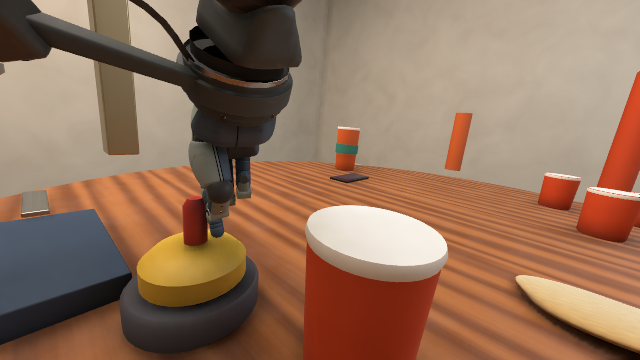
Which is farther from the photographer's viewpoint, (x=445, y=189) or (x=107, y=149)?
(x=445, y=189)

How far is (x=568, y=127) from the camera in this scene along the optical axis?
198.3cm

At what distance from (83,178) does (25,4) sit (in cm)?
245.6

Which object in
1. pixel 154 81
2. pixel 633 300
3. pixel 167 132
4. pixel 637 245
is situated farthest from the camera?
pixel 167 132

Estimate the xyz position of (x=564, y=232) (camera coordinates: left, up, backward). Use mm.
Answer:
(-539, -116, -524)

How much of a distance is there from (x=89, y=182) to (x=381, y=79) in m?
3.031

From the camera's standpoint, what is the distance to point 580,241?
0.481m

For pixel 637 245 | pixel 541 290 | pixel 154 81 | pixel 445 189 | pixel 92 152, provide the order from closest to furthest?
pixel 541 290, pixel 637 245, pixel 445 189, pixel 92 152, pixel 154 81

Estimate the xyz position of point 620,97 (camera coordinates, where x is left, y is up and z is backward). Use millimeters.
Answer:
(-2264, 621, -1791)

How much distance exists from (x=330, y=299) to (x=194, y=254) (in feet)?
0.449

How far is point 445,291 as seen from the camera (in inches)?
11.23

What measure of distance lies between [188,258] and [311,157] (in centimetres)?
359.1

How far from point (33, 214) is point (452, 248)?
2.222 ft

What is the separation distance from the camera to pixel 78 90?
1714 millimetres

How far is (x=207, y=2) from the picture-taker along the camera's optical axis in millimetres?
124

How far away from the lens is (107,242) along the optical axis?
0.278 meters

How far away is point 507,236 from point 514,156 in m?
2.303

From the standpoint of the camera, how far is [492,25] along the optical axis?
2.228 m

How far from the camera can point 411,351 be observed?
0.445ft

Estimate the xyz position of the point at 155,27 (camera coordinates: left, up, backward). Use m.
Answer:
(1.361, 1.262, -1.968)

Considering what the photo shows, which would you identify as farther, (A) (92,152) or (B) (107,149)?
(A) (92,152)

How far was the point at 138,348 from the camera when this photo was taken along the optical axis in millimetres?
183

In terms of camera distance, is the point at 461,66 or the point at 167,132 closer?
the point at 167,132
